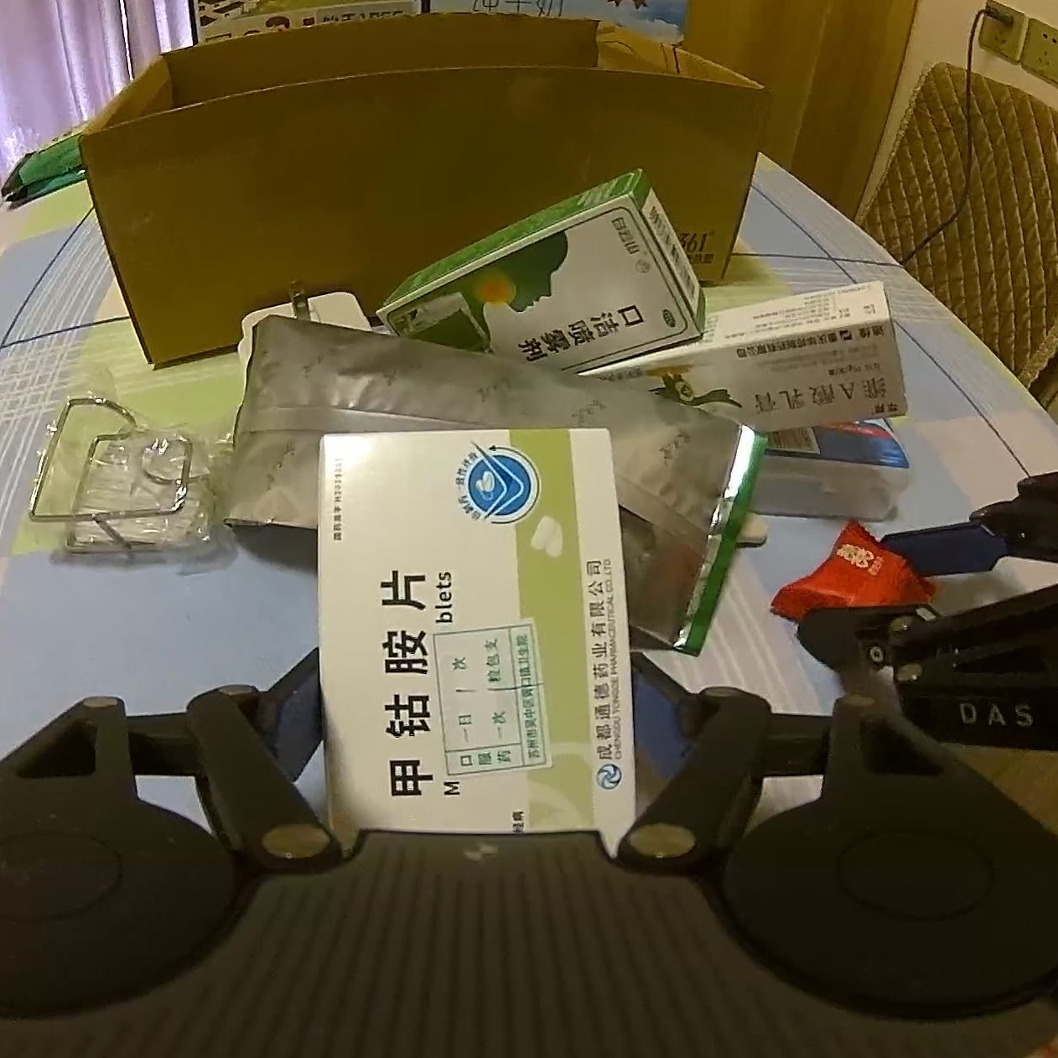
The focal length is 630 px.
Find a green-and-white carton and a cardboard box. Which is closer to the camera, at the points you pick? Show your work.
Green-and-white carton: pixel (477, 698), depth ≈ 13.1 cm
Cardboard box: pixel (333, 157), depth ≈ 22.9 cm
Compare the depths: 13.1 < 22.9
Closer: green-and-white carton
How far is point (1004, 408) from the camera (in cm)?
29.6
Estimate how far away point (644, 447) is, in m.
0.195
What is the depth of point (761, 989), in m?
0.037
